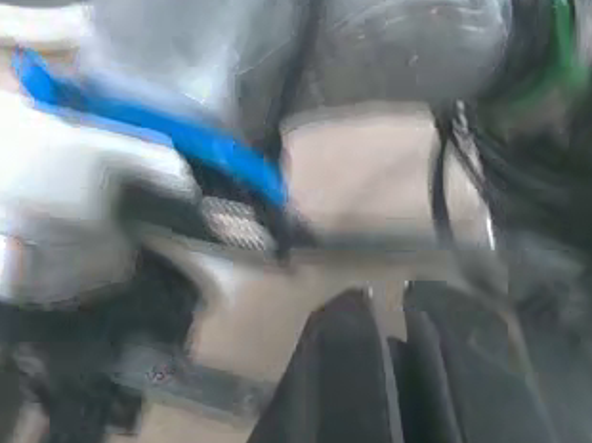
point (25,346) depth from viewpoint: 16.0 cm.
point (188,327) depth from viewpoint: 17.2 cm.
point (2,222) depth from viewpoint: 12.1 cm.
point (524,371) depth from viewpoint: 6.8 cm.
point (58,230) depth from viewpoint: 12.4 cm.
